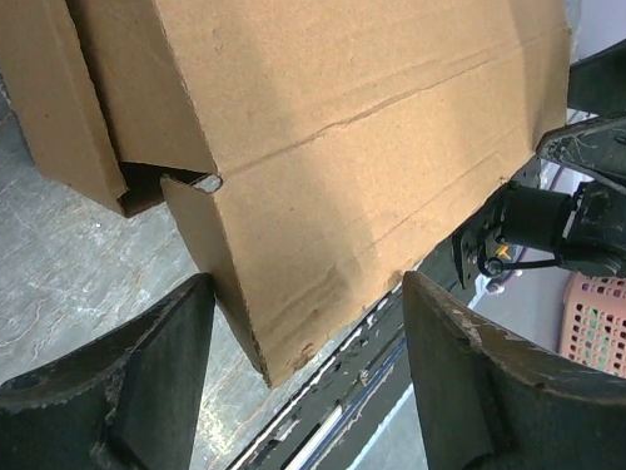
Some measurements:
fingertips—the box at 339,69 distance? 63 millimeters from the fingertips.
